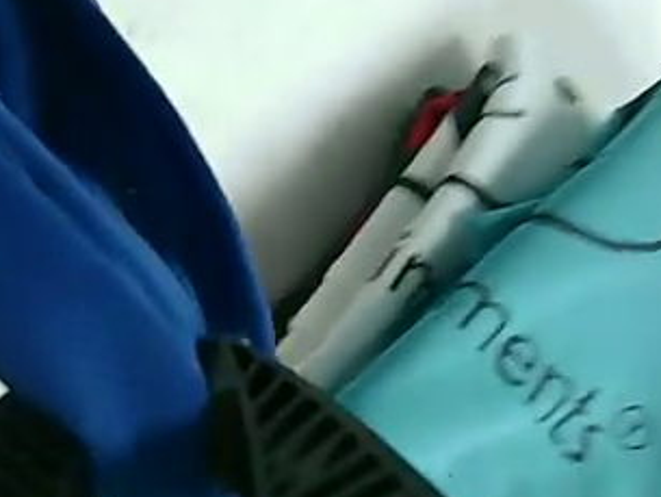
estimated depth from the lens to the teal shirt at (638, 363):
27.1 centimetres
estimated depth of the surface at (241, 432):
11.6 centimetres
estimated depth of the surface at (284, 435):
11.3 centimetres
